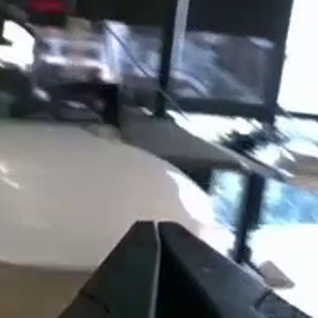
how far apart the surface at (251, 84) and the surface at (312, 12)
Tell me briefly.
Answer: That's roughly 0.59 m.
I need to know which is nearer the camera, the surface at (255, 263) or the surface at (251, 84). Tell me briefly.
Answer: The surface at (255, 263) is nearer.
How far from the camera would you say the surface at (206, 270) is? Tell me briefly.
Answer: Maybe 0.08 m.
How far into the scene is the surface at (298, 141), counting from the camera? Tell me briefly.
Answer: About 2.34 m.
